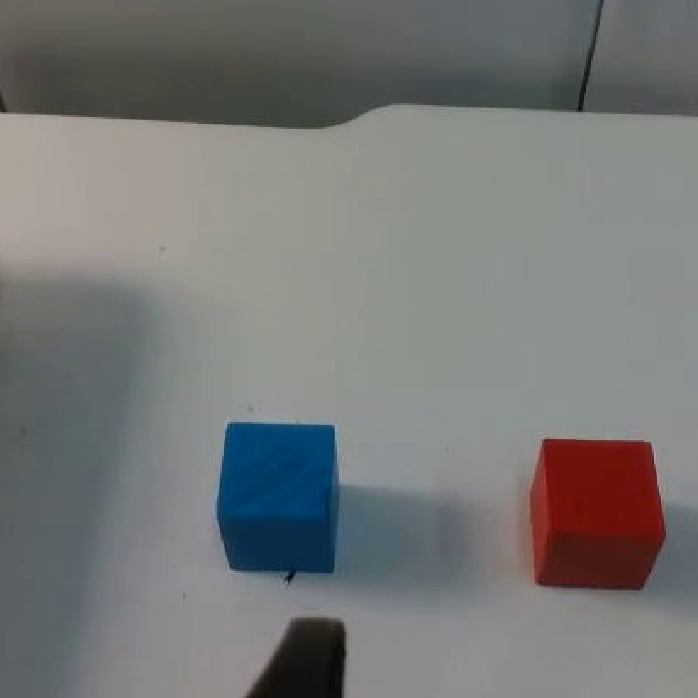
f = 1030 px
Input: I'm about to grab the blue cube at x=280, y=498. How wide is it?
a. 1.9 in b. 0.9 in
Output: a
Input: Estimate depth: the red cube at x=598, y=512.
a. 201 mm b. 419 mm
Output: b
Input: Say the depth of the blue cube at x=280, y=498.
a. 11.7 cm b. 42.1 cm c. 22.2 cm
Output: b
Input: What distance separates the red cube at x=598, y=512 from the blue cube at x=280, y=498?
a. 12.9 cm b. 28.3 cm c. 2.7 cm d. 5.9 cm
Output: a
